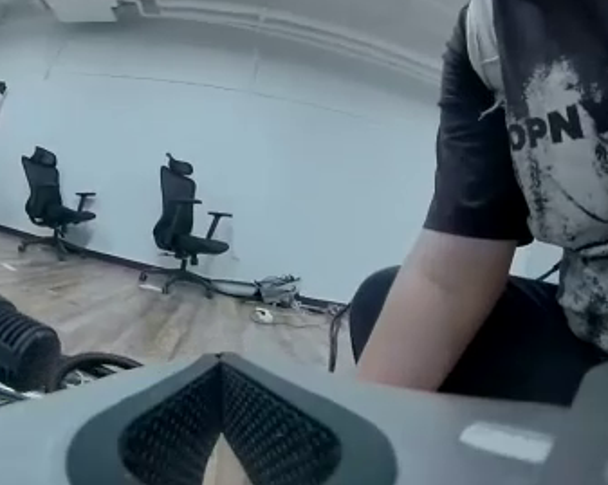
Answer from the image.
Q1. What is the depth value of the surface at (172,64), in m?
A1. It's roughly 2.526 m from the lens.

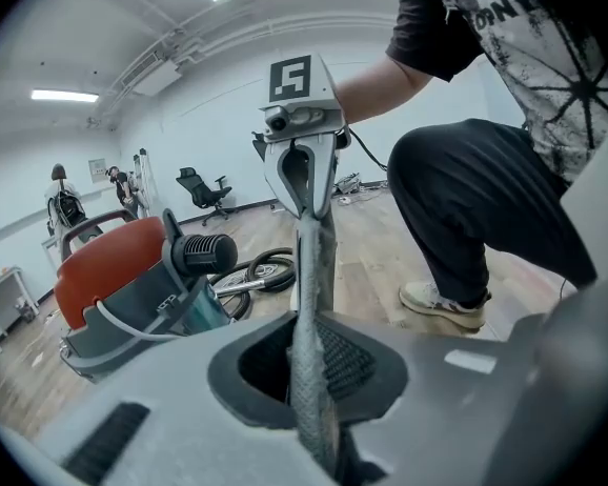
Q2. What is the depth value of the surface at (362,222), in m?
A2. It's roughly 1.213 m from the lens.

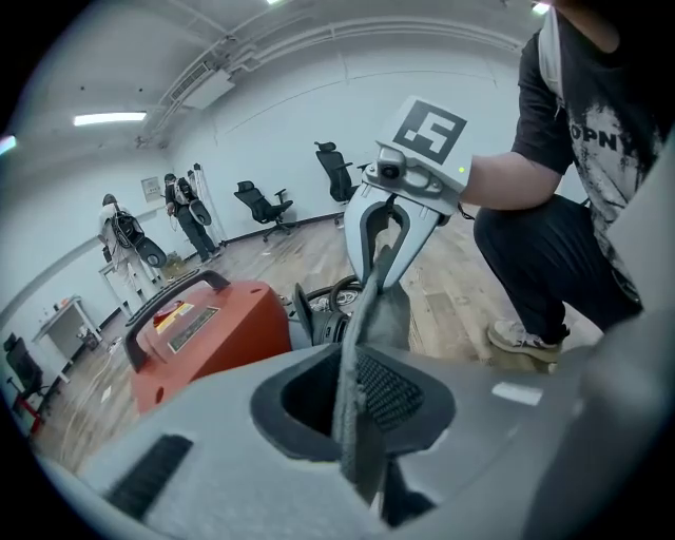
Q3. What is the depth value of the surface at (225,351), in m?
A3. It's roughly 0.099 m from the lens.

